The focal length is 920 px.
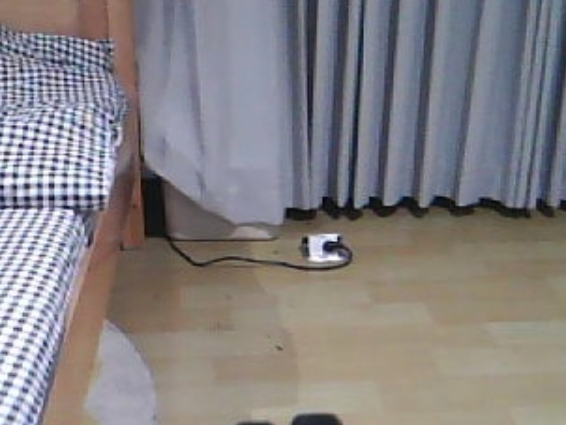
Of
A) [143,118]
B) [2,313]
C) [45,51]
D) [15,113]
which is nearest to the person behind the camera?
[2,313]

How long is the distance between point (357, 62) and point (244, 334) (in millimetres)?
963

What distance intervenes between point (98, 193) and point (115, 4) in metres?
0.969

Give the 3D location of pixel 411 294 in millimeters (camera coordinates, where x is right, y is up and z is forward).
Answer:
(327, -210, 2355)

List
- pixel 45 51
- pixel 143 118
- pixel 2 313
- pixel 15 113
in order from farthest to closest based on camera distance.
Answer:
pixel 143 118, pixel 45 51, pixel 15 113, pixel 2 313

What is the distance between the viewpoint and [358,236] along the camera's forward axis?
2.728 m

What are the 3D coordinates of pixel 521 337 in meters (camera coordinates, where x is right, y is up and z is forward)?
(0.554, -0.292, 2.151)

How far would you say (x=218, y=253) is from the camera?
259.1 centimetres

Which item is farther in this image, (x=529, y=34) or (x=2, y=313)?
(x=529, y=34)

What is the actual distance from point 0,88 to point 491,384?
127.9cm

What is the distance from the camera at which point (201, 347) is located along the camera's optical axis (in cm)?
208.9

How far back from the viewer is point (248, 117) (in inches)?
101.46

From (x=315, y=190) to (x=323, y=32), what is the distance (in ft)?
1.535

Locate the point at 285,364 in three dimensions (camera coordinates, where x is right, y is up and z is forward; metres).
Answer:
(0.007, -0.333, 2.021)

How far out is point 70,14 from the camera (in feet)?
7.839

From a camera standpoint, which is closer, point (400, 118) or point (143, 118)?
point (143, 118)

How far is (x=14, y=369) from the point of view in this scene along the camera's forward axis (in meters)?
1.059

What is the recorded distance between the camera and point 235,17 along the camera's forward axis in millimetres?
2526

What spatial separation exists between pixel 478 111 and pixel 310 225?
605 mm

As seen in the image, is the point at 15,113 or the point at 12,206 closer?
the point at 12,206

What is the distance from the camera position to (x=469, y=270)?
250.1cm

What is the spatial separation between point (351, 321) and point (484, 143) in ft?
2.951

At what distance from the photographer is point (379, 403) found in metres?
1.876
